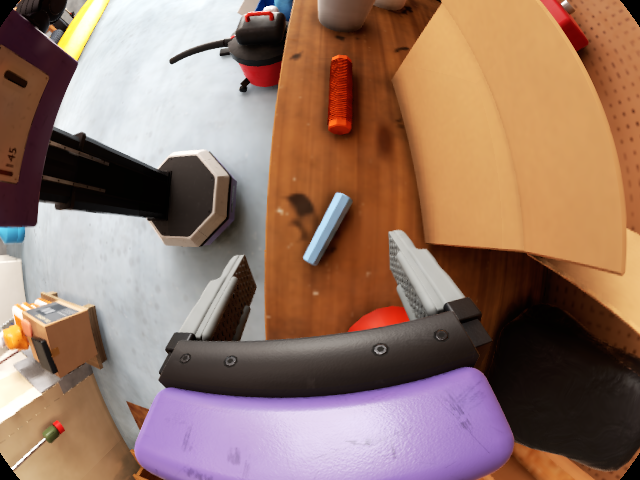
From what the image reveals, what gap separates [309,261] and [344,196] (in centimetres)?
8.6

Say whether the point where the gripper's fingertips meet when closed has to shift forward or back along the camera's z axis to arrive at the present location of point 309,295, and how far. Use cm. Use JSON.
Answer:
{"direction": "forward", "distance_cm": 13.4}

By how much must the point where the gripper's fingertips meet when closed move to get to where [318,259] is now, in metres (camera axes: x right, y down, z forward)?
(-0.001, 0.008, 0.118)

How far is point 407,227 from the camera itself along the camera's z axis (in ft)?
0.97

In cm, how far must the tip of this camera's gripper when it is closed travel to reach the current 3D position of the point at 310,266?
13.5

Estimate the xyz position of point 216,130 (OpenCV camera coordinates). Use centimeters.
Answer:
(-62.6, -66.2, 119.7)

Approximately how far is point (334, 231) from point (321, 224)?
0.02m

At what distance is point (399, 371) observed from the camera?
48 millimetres

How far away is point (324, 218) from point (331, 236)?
0.02 meters

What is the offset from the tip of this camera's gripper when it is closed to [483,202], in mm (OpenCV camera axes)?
(152, -49, 23)

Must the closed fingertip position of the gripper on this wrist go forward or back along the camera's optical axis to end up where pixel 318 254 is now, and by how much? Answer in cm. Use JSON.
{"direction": "forward", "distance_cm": 11.4}

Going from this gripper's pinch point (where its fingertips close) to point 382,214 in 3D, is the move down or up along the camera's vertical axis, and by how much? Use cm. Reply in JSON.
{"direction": "up", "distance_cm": 4.8}

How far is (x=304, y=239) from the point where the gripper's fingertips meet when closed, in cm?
13.4

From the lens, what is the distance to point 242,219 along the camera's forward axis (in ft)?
4.03

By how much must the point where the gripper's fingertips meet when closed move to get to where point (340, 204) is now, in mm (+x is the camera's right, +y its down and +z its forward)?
(25, -55, 113)

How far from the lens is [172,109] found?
1159 mm

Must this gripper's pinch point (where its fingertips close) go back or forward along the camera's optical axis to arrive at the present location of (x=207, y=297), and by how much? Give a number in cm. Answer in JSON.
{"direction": "back", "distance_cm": 4.5}

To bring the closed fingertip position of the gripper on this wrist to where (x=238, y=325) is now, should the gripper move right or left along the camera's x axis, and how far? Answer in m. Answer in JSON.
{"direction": "left", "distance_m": 0.045}

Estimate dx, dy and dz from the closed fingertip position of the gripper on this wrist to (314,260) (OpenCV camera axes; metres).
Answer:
(-0.005, 0.009, 0.114)

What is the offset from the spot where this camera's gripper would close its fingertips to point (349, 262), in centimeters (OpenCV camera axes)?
(3.8, 1.4, 13.7)
